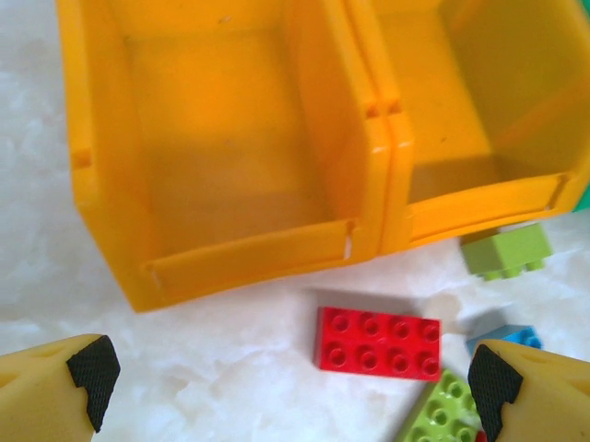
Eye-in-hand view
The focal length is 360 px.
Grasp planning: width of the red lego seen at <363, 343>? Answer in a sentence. The width of the red lego seen at <363, 343> is 30 millimetres.
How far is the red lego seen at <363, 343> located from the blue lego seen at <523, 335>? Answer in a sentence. distance from the red lego seen at <363, 343> to the blue lego seen at <523, 335> is roughly 92 millimetres
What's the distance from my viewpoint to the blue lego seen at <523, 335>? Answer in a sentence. The blue lego seen at <523, 335> lies at roughly 197 millimetres from the camera.
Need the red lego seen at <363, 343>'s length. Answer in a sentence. The span of the red lego seen at <363, 343> along its longest direction is 64 millimetres.
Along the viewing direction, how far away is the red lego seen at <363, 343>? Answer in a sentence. The camera's distance to the red lego seen at <363, 343> comes out to 184 millimetres.
